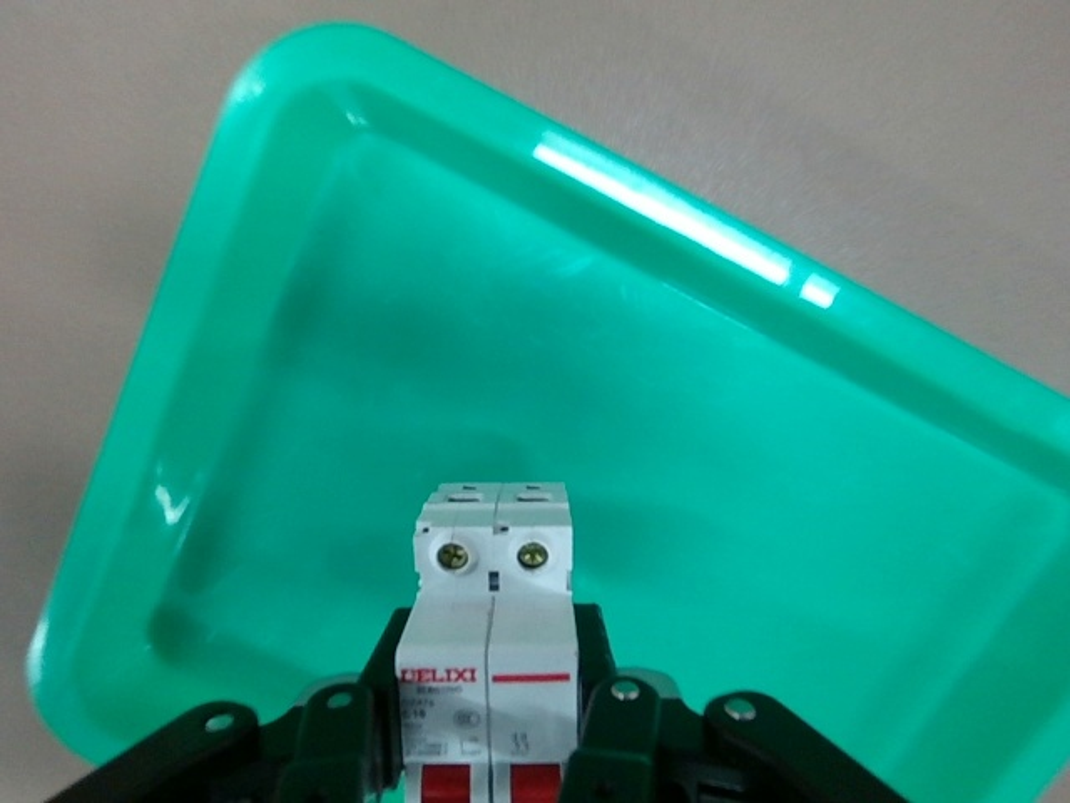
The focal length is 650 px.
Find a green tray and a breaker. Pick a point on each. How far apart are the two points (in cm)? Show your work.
Green tray: at (422, 291), depth ≈ 21.6 cm
Breaker: at (489, 653), depth ≈ 13.1 cm
Gap in the image plane ≈ 9.3 cm
Depth gap = 21.6 - 13.1 = 8.5 cm
Distance = √(gap in the image plane² + depth gap²) = √(9.3² + 8.5²) = 12.6 cm
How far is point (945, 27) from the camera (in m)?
0.19
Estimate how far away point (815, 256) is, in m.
0.21
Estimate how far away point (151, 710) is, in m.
0.24
